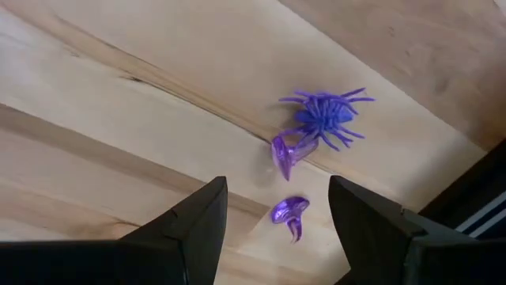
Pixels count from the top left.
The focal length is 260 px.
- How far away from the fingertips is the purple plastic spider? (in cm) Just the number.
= 3.6
